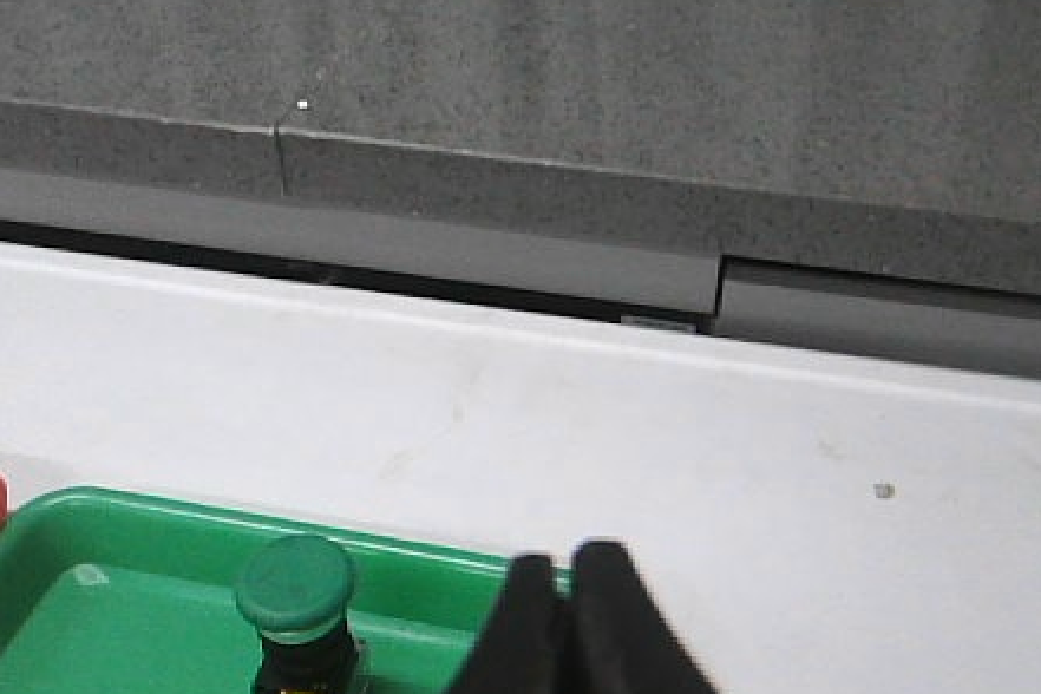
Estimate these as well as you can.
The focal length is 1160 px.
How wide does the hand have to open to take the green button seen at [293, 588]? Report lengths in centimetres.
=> 3.7 cm
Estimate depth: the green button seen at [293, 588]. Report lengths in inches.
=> 14.8 in
